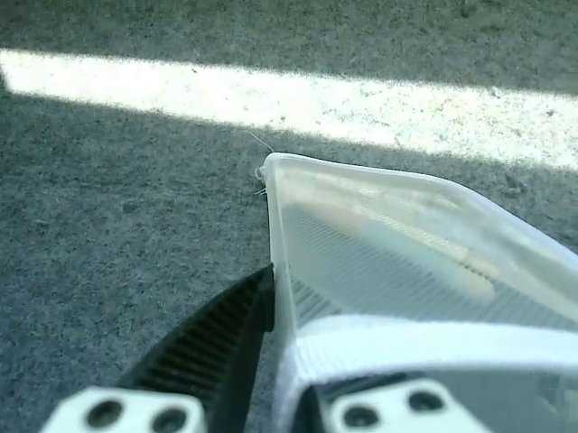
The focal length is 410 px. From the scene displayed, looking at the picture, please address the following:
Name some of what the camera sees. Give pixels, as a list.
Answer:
- translucent white mesh pouch (388, 262)

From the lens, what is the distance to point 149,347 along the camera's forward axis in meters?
0.26

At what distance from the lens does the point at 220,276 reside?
0.27m

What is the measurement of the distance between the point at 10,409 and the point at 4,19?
11.10 inches

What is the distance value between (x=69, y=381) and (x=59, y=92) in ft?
0.66

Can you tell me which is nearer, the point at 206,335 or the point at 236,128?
the point at 206,335

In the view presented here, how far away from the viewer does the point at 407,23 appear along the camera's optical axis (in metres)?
0.30

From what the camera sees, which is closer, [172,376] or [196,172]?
[172,376]

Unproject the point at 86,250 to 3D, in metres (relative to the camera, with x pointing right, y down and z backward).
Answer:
(-0.136, 0.023, -0.275)

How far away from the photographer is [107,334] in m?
0.27

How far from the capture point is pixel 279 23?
304mm

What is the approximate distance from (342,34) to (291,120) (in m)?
0.08

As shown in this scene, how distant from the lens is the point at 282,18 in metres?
0.30

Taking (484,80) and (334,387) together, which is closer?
(334,387)

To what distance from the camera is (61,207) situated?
0.28 m

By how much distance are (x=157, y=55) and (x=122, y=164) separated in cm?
8.6

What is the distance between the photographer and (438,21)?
0.989ft

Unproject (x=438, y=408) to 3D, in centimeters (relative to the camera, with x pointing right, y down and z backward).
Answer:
(2.7, 3.5, -7.4)
